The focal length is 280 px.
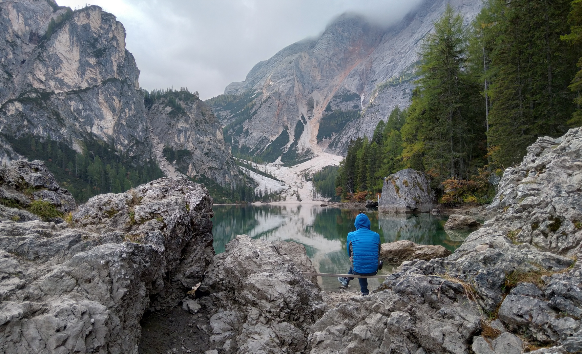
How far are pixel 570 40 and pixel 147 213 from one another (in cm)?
2192

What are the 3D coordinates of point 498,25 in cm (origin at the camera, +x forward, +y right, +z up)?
(2130, 1585, 1157)

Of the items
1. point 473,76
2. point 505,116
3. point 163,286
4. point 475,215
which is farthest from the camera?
point 473,76

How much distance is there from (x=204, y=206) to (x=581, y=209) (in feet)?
26.8

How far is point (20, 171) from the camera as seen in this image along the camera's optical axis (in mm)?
7777

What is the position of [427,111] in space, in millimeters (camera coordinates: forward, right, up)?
(32500, 15901, 7616)

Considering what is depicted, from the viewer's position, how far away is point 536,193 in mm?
5672

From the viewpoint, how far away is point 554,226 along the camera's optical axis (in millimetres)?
4523

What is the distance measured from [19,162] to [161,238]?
18.5 ft

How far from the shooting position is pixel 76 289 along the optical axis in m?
4.19

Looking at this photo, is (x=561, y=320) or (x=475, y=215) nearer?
(x=561, y=320)

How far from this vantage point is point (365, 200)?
204ft

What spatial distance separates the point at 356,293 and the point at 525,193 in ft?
17.9

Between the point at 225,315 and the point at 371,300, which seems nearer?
the point at 371,300

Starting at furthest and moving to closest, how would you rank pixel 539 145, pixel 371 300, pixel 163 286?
pixel 539 145, pixel 163 286, pixel 371 300

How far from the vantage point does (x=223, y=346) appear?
546cm

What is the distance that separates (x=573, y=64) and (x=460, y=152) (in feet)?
40.8

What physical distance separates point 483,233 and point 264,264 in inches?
186

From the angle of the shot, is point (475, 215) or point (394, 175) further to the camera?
point (394, 175)

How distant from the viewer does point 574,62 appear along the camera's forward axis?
16.8 meters

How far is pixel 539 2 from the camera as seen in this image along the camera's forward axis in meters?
17.0

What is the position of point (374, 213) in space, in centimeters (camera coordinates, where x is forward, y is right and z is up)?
(4116, 1235, -539)

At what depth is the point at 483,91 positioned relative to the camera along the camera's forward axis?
2567 centimetres
